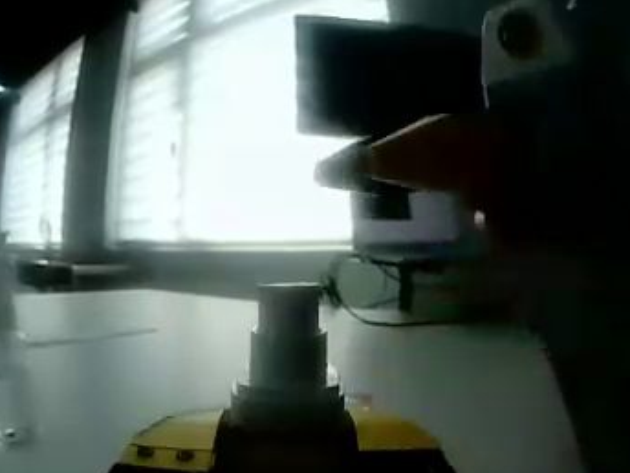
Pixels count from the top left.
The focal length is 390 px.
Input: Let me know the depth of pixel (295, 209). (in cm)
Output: Pixel (295, 209) sits about 154.6 cm away.
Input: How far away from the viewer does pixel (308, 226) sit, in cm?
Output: It's 151.6 cm away.
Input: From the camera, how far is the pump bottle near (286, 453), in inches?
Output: 3.3 in from the camera.
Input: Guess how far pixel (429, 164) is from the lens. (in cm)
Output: Its depth is about 12.0 cm.
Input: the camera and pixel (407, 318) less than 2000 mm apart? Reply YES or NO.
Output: YES
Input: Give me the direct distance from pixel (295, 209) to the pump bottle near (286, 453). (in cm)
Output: roughly 147.3 cm
